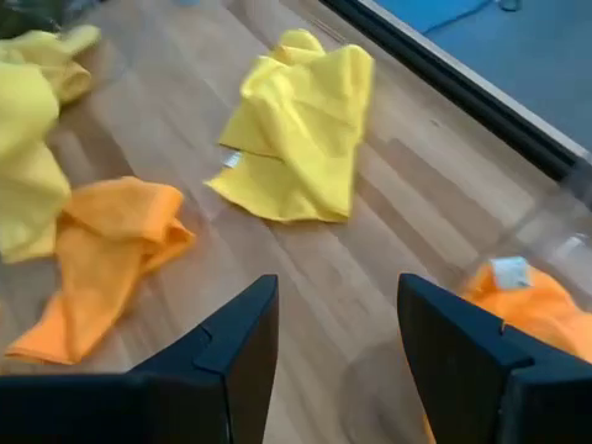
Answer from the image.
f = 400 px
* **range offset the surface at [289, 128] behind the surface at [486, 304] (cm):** 15.4
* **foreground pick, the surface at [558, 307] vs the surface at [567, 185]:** surface at [558, 307]
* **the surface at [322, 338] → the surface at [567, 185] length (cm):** 25.5
